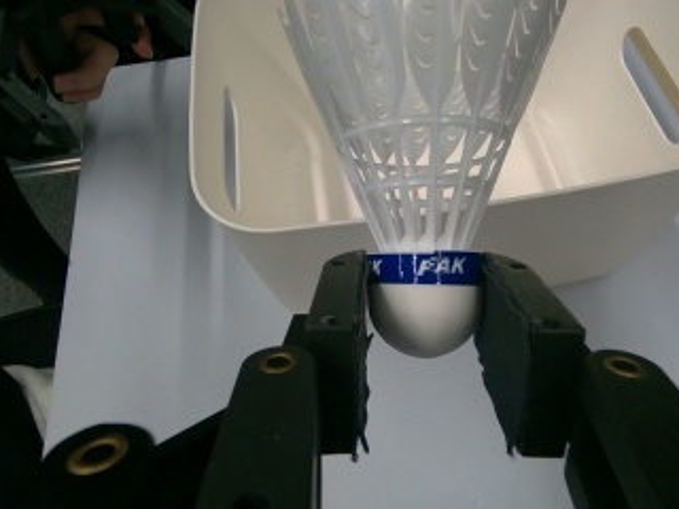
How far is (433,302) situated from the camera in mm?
90

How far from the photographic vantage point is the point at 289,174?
0.359 metres

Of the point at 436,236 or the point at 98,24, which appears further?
the point at 98,24

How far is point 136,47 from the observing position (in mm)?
325

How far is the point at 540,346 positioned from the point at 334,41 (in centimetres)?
6.2

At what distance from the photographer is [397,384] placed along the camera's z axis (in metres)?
0.298

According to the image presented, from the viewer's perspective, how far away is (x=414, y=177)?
0.089 metres

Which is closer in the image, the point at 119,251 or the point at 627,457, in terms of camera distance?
the point at 627,457

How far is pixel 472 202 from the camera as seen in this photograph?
9.1 centimetres

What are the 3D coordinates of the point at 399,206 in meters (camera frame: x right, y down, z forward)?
(0.012, -0.010, 0.093)

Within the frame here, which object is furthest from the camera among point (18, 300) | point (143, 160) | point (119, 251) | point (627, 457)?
point (18, 300)

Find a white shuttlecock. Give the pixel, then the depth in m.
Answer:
(423, 191), 0.090 m

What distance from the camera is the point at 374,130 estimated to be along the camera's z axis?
3.44 inches

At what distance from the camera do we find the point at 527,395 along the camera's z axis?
0.235 ft

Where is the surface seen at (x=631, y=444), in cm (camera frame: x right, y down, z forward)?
(3.4, 2.2, 5.0)

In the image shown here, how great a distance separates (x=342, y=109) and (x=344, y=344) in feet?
0.148

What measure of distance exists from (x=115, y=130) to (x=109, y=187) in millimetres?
59

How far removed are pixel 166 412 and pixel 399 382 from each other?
0.152 m
